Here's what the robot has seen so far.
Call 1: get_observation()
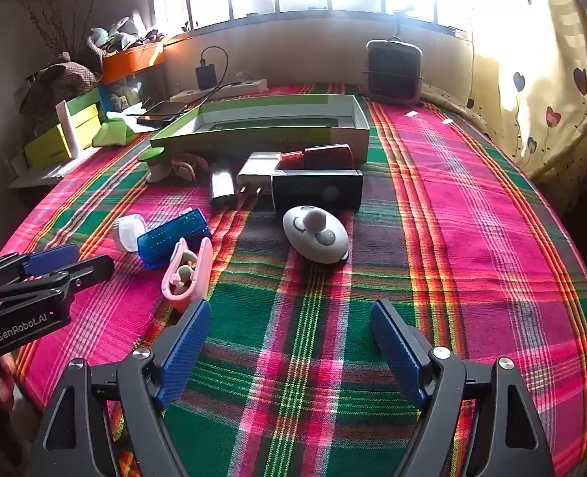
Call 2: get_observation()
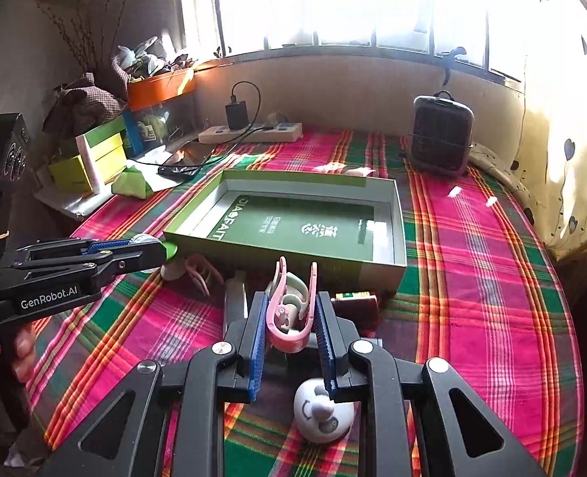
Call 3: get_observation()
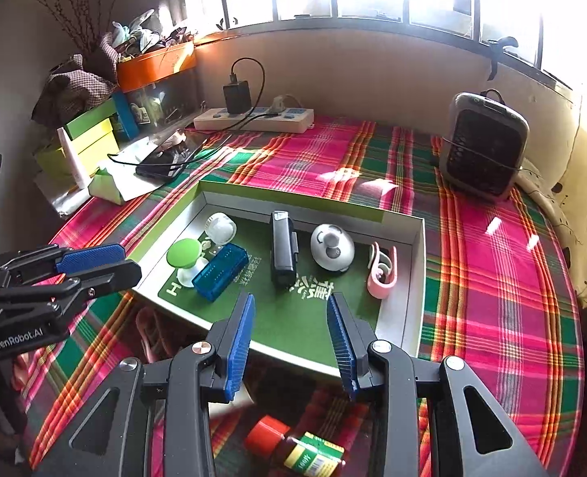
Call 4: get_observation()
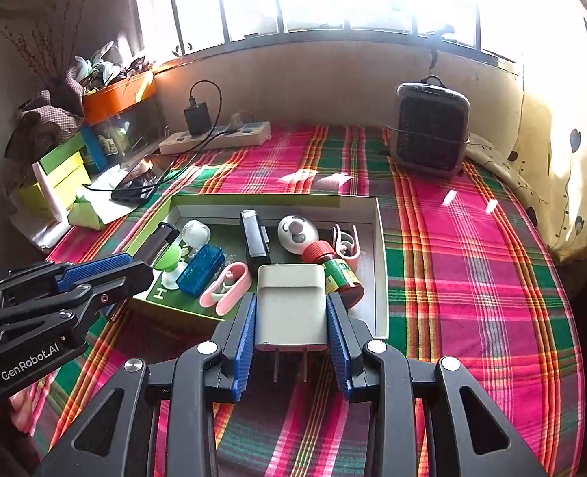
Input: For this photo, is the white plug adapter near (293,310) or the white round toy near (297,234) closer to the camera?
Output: white plug adapter
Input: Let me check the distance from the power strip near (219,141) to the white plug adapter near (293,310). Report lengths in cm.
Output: 44.5
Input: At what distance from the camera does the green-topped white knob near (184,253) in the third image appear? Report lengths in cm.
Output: 19.5
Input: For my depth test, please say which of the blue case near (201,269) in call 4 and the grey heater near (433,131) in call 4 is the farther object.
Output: grey heater
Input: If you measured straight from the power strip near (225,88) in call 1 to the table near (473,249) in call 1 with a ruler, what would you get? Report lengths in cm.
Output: 59.7
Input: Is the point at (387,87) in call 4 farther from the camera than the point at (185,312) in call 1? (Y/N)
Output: Y
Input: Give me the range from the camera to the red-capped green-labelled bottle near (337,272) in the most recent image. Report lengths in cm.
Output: 18.0
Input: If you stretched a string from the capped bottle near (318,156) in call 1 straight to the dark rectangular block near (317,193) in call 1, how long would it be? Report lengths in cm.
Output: 3.5
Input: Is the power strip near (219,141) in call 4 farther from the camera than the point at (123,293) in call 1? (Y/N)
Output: Y
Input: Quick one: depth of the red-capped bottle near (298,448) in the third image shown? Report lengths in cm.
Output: 9.9
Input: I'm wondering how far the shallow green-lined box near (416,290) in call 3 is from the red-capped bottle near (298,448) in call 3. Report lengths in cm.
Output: 13.7
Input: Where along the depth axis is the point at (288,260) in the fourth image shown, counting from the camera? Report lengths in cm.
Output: 23.5
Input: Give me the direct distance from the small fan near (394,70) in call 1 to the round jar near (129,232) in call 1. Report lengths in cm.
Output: 48.6
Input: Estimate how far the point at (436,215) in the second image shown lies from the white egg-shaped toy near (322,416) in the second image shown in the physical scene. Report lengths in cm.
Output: 27.7
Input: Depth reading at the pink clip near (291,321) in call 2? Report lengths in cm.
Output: 11.1
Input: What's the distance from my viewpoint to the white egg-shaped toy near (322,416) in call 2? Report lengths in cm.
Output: 11.9
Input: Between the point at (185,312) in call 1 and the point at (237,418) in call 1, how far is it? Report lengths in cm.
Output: 5.3
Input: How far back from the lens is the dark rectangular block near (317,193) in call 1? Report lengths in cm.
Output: 17.8
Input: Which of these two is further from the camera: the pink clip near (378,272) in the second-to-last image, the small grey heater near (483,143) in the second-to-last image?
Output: small grey heater
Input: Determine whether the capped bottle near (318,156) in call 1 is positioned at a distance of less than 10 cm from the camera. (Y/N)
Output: N
